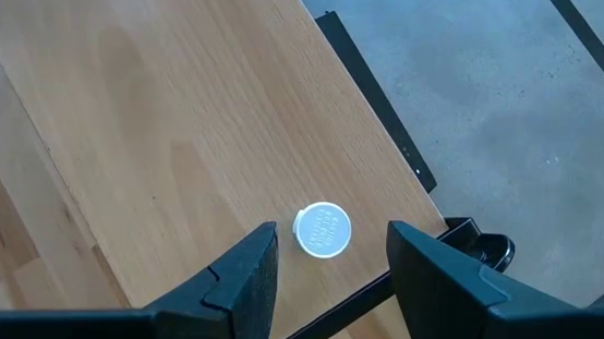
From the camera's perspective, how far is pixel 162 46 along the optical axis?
0.239 metres

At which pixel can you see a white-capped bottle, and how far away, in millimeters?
(323, 231), 165 millimeters

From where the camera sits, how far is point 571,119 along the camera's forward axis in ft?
4.289

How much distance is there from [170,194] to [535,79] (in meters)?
1.504

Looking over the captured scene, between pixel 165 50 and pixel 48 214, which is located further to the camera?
pixel 48 214

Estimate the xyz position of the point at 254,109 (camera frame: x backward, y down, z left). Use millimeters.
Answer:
(-236, -40, 31)

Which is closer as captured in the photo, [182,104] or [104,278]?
[182,104]

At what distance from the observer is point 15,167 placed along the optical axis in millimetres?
363

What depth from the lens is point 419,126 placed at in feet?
4.121

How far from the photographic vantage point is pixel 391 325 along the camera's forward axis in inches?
14.23

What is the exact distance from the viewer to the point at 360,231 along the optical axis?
0.747ft

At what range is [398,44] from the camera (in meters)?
1.300

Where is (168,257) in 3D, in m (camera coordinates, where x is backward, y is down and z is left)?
(-0.219, 0.055, 0.083)

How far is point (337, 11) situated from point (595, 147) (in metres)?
1.090

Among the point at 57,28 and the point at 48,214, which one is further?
the point at 48,214

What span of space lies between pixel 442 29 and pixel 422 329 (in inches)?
57.05

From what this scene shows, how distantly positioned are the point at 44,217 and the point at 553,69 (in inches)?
63.80

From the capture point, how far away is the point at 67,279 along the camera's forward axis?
0.348 meters
